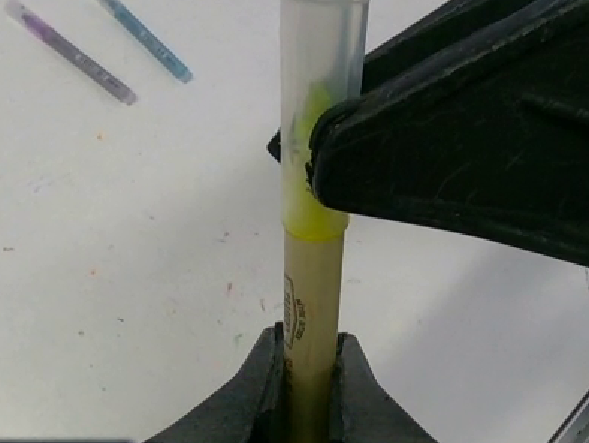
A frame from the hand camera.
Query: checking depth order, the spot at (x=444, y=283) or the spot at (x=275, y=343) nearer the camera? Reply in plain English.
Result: Of the spot at (x=444, y=283) and the spot at (x=275, y=343), the one in front from the camera's view is the spot at (x=275, y=343).
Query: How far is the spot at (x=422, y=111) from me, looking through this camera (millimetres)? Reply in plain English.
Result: The image puts the spot at (x=422, y=111) at a depth of 88 mm.
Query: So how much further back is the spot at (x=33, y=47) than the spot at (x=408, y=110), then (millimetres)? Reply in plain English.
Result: In this image, the spot at (x=33, y=47) is behind the spot at (x=408, y=110) by roughly 391 mm.
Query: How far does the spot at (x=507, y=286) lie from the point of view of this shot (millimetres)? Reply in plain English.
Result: From the lens, the spot at (x=507, y=286) is about 487 mm away.
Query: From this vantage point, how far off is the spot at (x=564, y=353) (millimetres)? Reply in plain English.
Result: The spot at (x=564, y=353) is at a depth of 471 mm.
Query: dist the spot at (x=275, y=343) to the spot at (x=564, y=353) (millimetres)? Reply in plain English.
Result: The spot at (x=275, y=343) and the spot at (x=564, y=353) are 423 mm apart.
